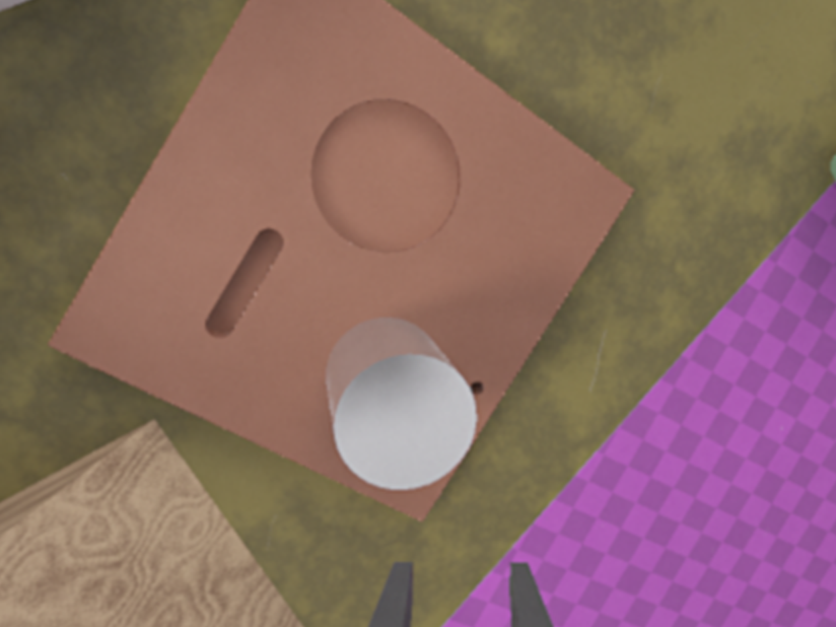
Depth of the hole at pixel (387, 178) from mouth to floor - 0.4 cm
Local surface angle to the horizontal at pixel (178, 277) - 0°
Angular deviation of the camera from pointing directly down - 16°
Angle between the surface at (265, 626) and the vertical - 46°
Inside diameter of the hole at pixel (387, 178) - 5.3 cm
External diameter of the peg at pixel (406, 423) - 4.3 cm
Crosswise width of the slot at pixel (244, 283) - 1.0 cm
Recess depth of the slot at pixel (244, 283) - 0.8 cm
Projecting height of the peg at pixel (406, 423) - 5.1 cm
